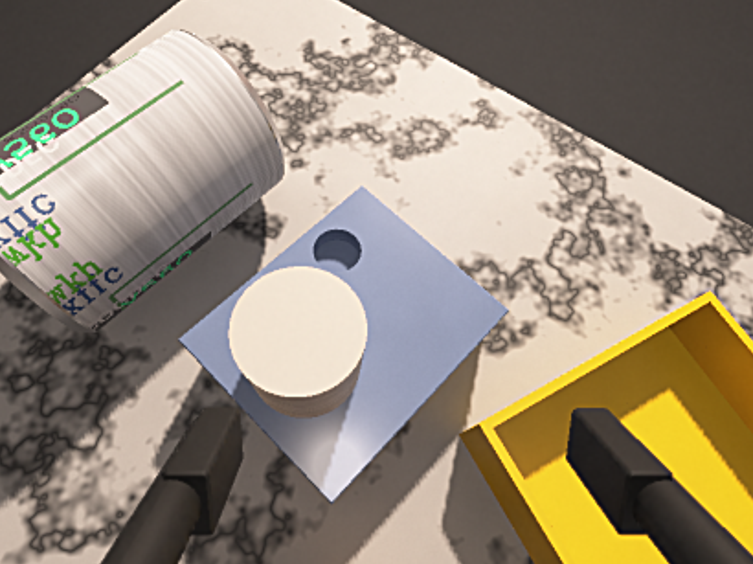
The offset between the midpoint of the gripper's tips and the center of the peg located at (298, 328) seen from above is 4 cm.
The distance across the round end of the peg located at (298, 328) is 4 cm.
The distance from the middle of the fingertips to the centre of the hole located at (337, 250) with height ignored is 8 cm.
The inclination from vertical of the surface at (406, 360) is 90°.
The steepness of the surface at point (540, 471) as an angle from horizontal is 0°.
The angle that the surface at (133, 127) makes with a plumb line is 72°.
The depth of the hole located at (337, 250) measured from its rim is 1 cm.
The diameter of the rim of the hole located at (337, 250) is 2 cm.
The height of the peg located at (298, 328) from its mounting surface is 4 cm.
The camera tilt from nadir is 24°.
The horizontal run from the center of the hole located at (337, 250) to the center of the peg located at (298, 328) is 5 cm.
